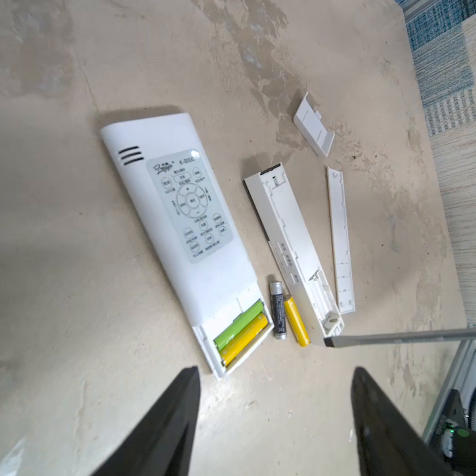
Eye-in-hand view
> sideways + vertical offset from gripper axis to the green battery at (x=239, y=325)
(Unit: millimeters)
21mm to the left, 47mm down
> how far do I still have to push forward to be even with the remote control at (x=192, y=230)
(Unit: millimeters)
82mm
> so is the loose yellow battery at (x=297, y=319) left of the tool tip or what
no
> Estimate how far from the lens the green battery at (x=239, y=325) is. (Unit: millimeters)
180mm
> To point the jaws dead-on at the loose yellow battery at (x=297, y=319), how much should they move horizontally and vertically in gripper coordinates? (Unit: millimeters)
22mm to the right, 73mm down
